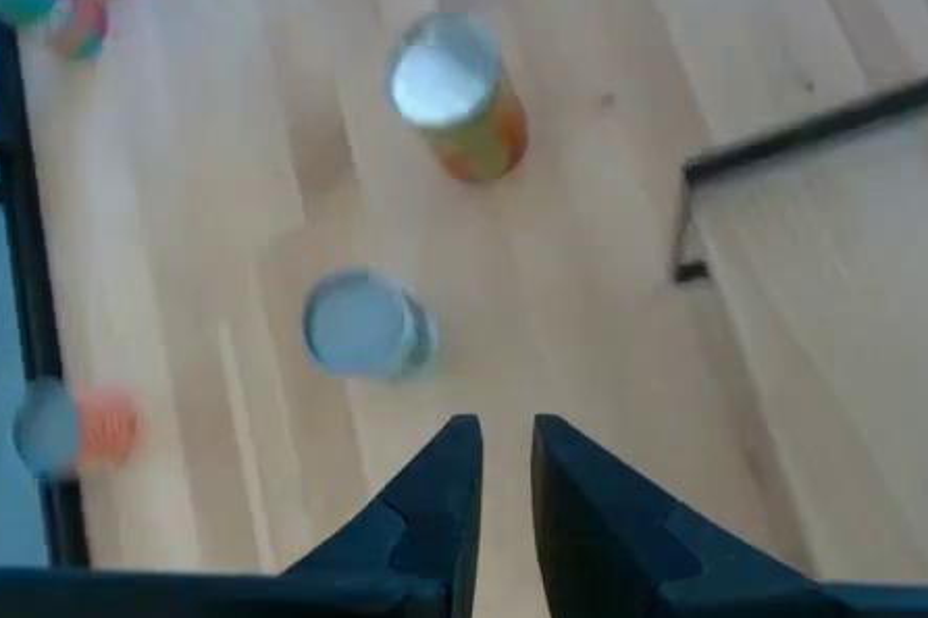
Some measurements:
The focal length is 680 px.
**Question:** How far is the can at (x=450, y=88) from the end effector fingertips?
a. 62 cm
b. 31 cm
**Answer:** b

